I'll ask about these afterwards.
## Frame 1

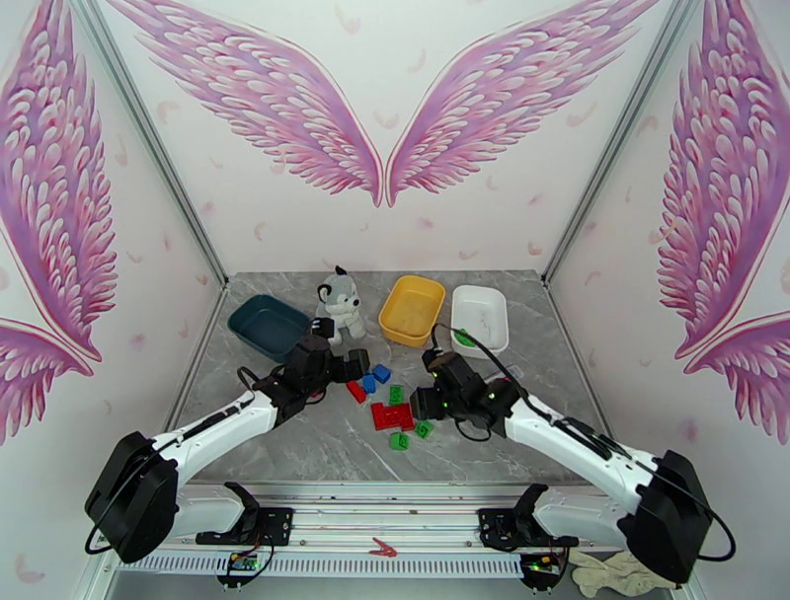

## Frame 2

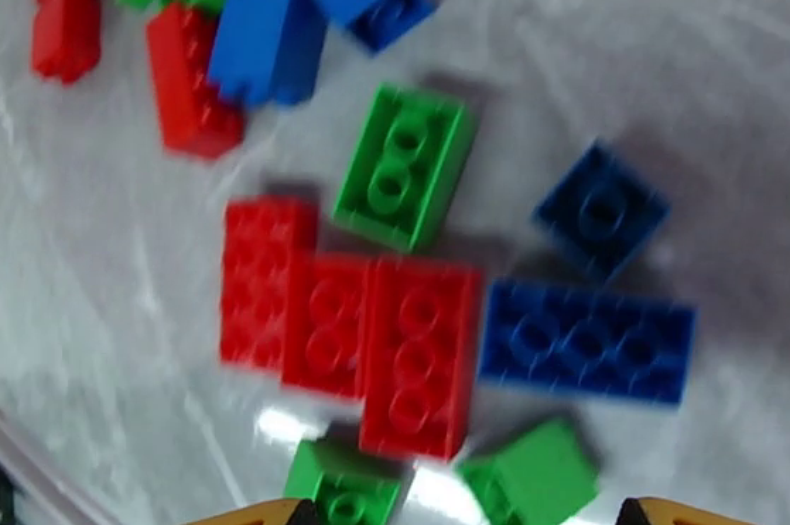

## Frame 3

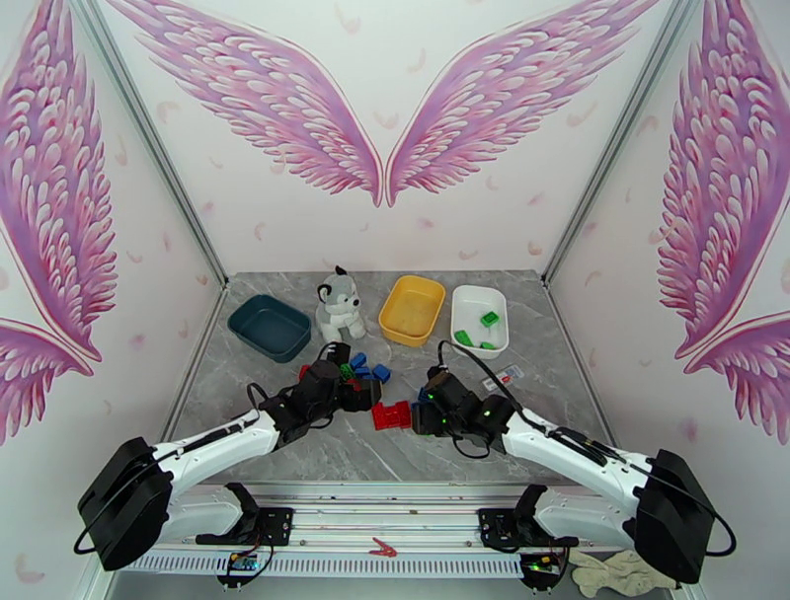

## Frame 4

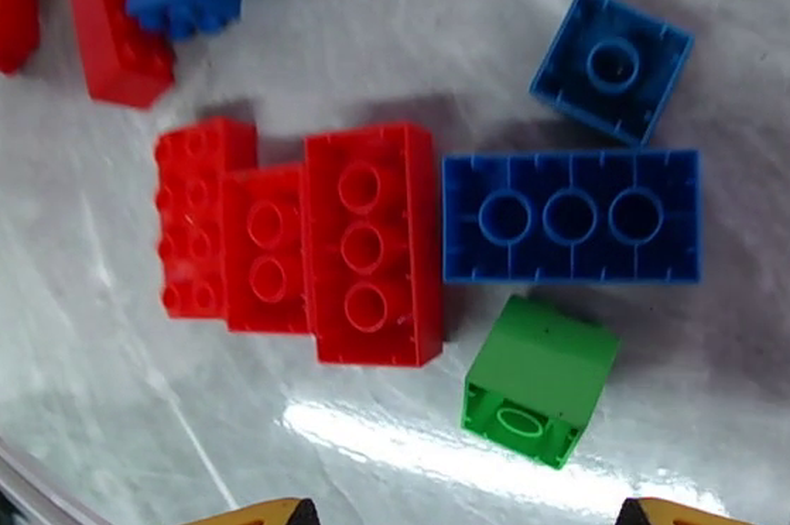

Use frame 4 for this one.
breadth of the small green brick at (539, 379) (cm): 3.1
